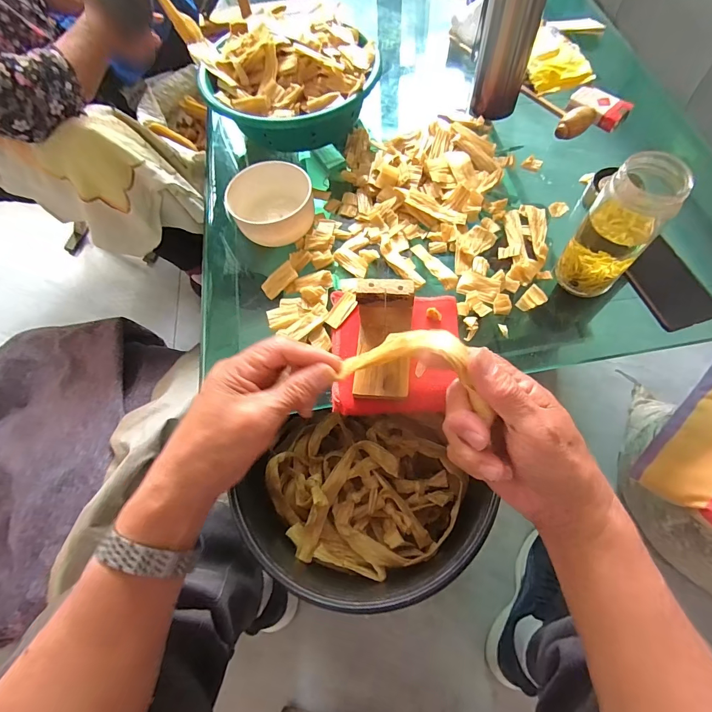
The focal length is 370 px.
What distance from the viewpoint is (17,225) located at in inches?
44.67

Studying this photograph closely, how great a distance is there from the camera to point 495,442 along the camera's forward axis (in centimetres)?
24.7

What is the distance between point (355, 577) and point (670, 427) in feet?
1.56

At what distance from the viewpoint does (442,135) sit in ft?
1.80

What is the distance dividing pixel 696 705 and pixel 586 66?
0.76m

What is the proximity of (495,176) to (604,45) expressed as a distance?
1.354 feet

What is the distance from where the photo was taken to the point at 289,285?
0.49 metres

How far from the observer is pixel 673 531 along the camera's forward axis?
0.55 m

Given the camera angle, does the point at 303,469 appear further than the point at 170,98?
No

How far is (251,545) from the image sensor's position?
1.362 feet

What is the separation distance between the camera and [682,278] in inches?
16.99

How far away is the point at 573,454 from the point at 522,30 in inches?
22.61

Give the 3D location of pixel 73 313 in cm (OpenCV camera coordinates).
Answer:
(-76.0, -11.6, 106.2)

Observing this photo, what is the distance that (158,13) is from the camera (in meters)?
0.72

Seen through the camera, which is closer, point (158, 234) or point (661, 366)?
point (158, 234)

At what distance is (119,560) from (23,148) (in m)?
0.72

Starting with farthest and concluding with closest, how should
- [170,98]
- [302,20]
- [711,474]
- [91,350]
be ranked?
[170,98], [91,350], [302,20], [711,474]

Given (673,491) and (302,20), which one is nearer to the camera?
(673,491)

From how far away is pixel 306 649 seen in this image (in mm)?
680

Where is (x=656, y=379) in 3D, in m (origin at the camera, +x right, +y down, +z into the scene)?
(0.709, 0.054, 0.823)

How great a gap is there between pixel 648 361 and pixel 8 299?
170.0 centimetres

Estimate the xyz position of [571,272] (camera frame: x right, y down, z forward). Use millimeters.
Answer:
(259, -99, 425)

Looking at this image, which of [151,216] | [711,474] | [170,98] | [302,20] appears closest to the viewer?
[711,474]
